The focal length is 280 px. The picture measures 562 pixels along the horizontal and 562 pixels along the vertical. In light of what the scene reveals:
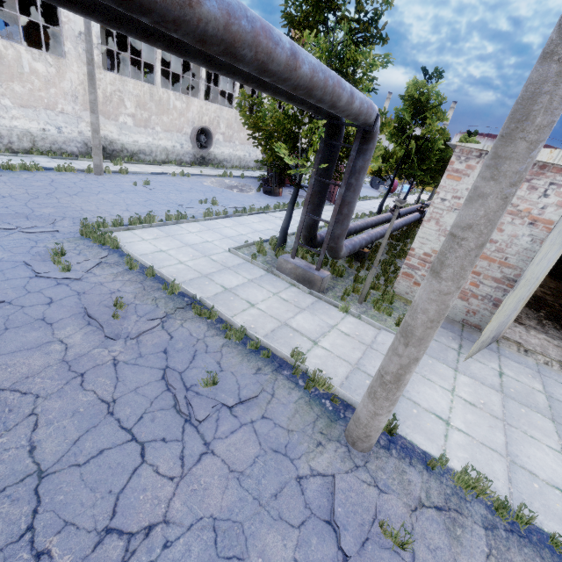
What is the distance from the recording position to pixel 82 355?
198 inches

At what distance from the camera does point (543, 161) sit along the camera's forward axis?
7.12 metres

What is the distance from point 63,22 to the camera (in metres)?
15.6

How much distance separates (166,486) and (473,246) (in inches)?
181

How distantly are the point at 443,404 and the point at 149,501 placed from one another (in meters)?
5.57

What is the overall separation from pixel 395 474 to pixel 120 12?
22.8ft

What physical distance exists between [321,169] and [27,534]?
9.15m

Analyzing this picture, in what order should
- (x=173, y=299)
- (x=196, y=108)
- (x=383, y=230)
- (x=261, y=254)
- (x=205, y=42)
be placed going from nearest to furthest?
1. (x=205, y=42)
2. (x=173, y=299)
3. (x=261, y=254)
4. (x=383, y=230)
5. (x=196, y=108)

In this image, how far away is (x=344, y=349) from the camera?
6773 millimetres

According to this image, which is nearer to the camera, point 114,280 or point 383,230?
point 114,280

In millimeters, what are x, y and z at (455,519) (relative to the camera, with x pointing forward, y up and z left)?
(3939, -3342, -2444)

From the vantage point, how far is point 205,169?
25.7 meters

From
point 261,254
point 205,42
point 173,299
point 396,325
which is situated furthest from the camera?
point 261,254

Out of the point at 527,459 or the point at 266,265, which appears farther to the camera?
the point at 266,265

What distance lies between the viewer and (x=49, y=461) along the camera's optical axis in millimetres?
3518

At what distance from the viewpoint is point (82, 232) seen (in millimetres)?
8953

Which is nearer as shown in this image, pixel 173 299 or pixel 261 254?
pixel 173 299

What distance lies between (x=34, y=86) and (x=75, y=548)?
22029mm

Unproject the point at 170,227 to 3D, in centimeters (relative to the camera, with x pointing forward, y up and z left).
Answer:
(1133, 214, 444)

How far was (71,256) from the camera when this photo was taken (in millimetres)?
7785

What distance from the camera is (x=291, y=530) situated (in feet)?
11.2

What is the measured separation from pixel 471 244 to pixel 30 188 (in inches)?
622

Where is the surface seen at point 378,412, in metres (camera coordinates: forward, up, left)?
(4.11, -1.92, -1.42)
